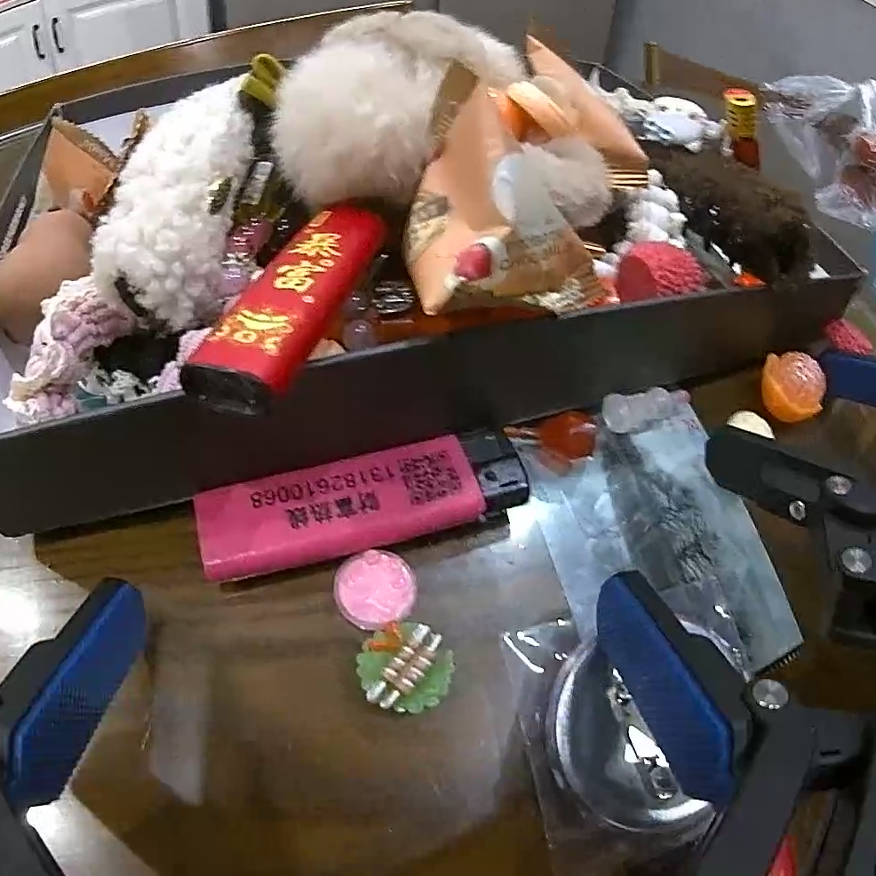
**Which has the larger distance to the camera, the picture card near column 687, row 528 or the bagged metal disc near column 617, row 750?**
The picture card

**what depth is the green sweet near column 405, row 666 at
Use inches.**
4.1 inches

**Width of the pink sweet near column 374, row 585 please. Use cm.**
1.8 centimeters

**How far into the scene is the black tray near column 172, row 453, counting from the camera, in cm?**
11.1 centimeters

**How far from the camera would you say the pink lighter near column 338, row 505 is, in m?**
0.123 meters

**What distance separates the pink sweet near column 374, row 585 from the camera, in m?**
0.118 meters

